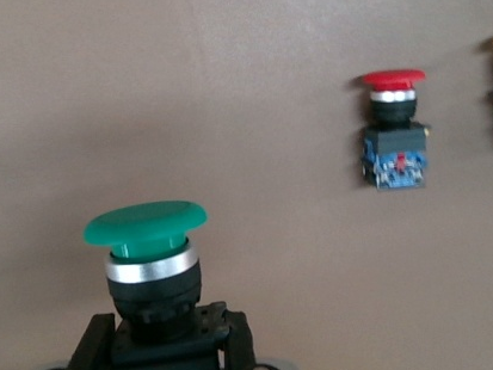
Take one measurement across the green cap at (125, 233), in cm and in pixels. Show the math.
Actual size ≈ 3.5 cm
Edges: (84, 237), (195, 227)
Size in pixels = √((195 − 84)² + (237 − 227)²) = 111 px
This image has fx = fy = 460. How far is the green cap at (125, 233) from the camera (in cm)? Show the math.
Distance from the camera = focal length × actual size / size in pixels = 460 × 3.5 / 111 = 14.5 cm
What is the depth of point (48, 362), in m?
0.360
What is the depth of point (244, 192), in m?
0.334
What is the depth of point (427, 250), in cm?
34.4
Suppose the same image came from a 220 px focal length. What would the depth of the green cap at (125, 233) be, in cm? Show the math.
Distance from the camera = focal length × actual size / size in pixels = 220 × 3.5 / 111 = 6.9 cm
